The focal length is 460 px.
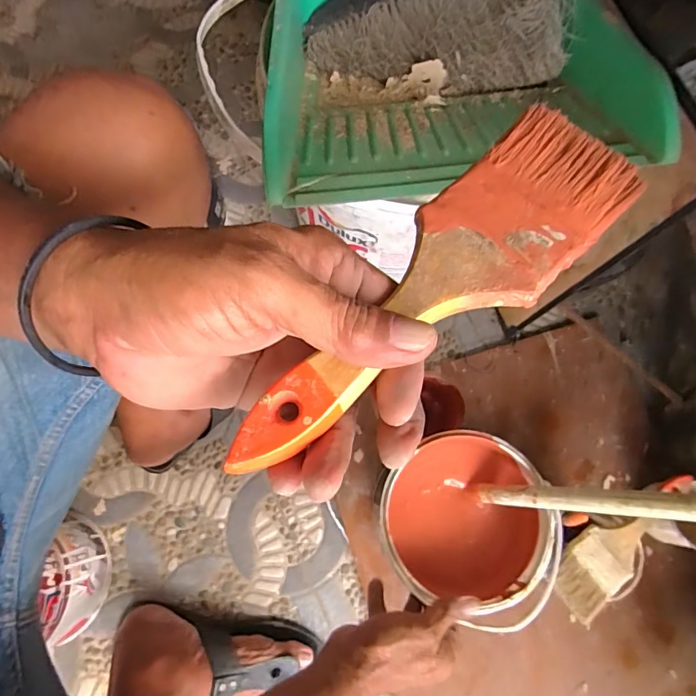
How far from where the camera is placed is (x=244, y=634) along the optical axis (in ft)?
1.932

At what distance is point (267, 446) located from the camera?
165 millimetres

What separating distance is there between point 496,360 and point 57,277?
657 millimetres

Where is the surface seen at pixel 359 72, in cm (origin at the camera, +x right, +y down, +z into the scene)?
(1.2, -28.0, 46.3)

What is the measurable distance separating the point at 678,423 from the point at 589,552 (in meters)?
0.325

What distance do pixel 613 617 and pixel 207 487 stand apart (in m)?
0.598

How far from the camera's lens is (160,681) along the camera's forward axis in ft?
1.620

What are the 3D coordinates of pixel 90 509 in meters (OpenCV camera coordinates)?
(-0.372, 0.234, 0.659)

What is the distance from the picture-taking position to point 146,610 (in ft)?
1.928

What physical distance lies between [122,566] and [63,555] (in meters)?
0.111

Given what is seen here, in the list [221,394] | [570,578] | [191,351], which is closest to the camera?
[191,351]

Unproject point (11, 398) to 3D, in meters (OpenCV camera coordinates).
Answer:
(-0.245, 0.037, 0.333)

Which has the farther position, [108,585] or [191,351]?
[108,585]

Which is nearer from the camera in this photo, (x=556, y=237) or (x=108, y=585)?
(x=556, y=237)

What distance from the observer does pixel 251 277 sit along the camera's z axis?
0.146m

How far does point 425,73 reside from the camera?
17.01 inches

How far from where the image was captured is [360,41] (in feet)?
1.490

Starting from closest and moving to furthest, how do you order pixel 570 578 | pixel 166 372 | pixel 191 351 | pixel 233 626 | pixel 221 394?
1. pixel 191 351
2. pixel 166 372
3. pixel 221 394
4. pixel 570 578
5. pixel 233 626

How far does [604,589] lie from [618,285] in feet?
1.630

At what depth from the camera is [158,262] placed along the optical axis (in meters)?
0.149

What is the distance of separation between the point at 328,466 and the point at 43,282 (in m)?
0.128

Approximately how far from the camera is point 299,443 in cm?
16.7

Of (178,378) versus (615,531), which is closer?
(178,378)
